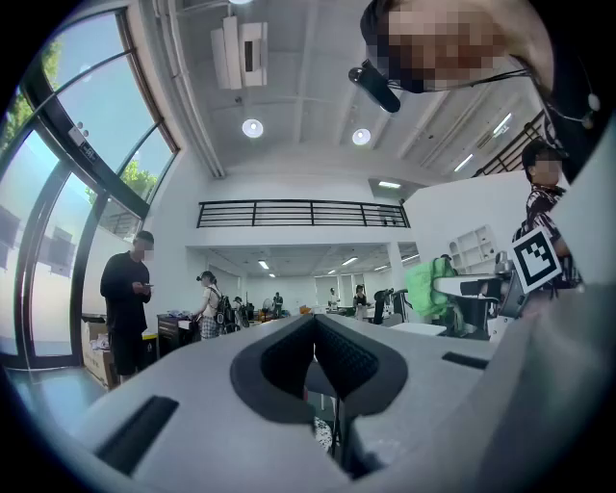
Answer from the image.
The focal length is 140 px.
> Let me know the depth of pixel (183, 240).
Roughly 2.66 m.
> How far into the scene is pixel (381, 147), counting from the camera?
Roughly 4.35 m.
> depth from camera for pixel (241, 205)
Roughly 3.51 m.
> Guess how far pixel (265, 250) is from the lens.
Roughly 4.12 m.
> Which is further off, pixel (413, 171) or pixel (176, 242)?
Pixel (413, 171).
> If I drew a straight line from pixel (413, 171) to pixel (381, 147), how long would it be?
Roughly 1.64 m.
